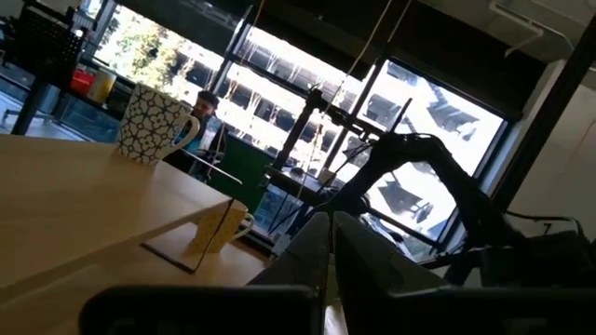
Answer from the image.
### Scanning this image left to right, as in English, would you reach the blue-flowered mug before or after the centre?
Before

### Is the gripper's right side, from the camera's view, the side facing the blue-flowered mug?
No

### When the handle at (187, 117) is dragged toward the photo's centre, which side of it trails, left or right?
Left

